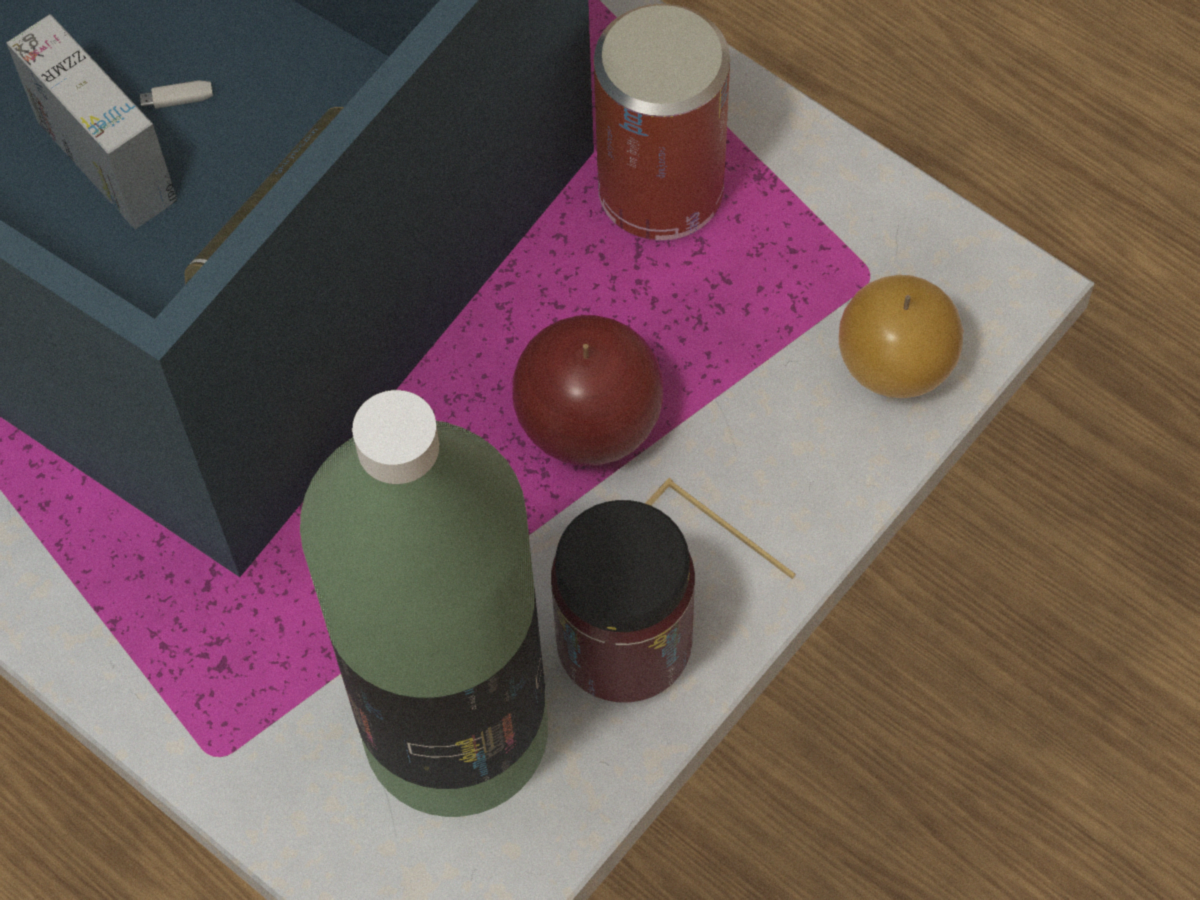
If I drew a straight line from the hex key seen at (720, 522) to the can seen at (661, 120), how long would it be in meters? Roughly is fine. Digits only.
0.2
The box seen at (93, 121) — depth in meters? Roughly is fine. Digits only.
1.2
Which is closer: the jar seen at (623, 601), point (1186, 727)?
jar seen at (623, 601)
What's the distance to the can seen at (661, 120) from the camera position in meters? Roughly is fine. Digits only.
1.2
What's the distance from my viewpoint to the hex key seen at (720, 522) in meters? Roughly is fine. Digits only.
1.2
In this picture, how far from the camera is point (785, 881) in meters? Roughly is fine. Digits only.
2.0
Not the pixel distance, the real one: how far is the jar seen at (623, 601) from point (221, 465) in meters? Roughly is fine. Digits only.
0.2
Is point (307, 12) more than 2 m from where the picture was taken? (Y/N)
N
